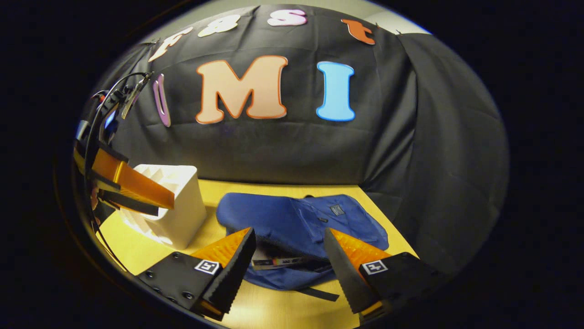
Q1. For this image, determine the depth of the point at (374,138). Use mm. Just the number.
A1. 583

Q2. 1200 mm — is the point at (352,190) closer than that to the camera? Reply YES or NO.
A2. YES.

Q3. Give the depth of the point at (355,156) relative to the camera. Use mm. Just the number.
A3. 616

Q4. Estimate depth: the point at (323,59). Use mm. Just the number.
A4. 437

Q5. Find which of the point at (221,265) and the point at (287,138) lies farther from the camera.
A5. point at (287,138)

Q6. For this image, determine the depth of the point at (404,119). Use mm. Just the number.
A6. 539

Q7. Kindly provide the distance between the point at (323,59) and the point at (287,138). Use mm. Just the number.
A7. 432

